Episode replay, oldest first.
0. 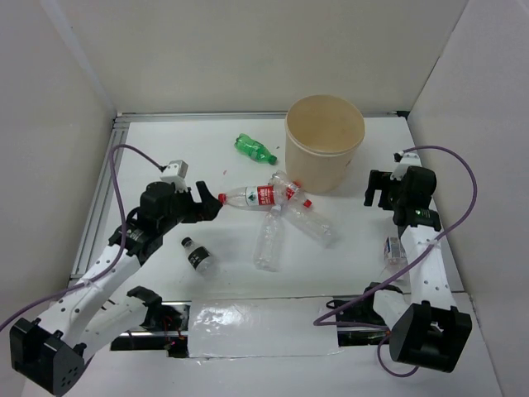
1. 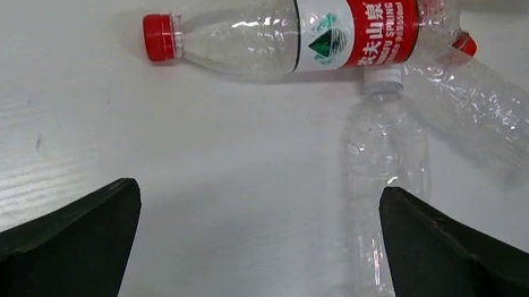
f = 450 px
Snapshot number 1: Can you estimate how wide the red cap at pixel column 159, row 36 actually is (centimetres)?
2.0 centimetres
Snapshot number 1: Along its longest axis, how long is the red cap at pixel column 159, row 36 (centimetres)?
3.3 centimetres
